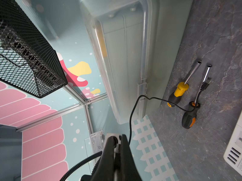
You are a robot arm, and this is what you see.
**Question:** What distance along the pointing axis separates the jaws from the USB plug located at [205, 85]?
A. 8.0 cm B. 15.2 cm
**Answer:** B. 15.2 cm

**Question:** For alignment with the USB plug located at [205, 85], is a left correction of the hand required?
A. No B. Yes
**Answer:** A. No

